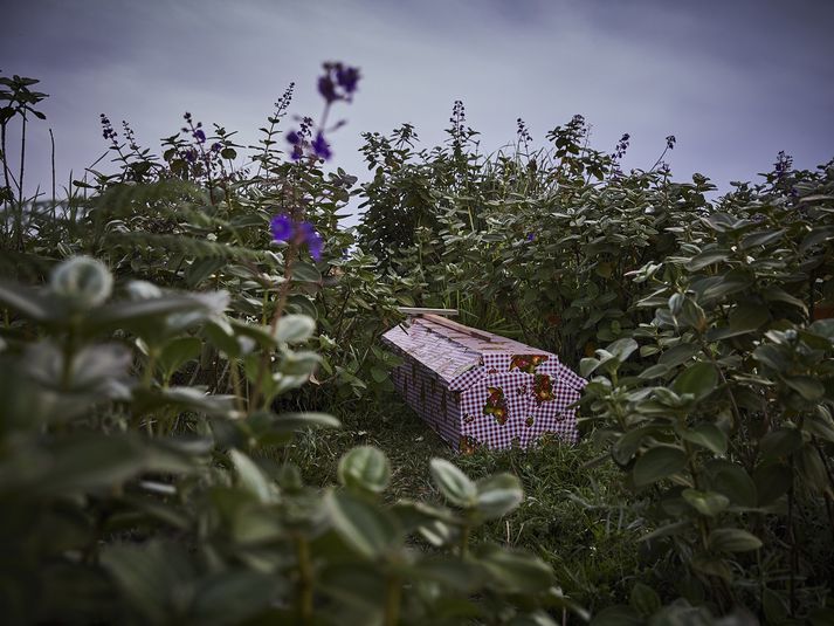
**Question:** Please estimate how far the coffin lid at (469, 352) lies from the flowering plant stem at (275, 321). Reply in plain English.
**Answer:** Estimated: 167 cm.

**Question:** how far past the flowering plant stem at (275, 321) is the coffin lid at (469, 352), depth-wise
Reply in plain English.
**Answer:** 163 cm more distance.

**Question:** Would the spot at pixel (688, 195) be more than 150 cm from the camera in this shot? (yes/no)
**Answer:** Yes

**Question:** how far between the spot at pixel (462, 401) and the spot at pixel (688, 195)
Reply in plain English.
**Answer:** Around 116 cm, point to point.

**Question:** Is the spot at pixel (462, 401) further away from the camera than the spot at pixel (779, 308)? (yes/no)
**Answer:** Yes

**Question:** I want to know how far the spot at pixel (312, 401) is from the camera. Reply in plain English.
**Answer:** 327 cm or so.

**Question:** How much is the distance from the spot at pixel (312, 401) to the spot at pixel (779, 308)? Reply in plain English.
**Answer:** I'd say 173 cm.

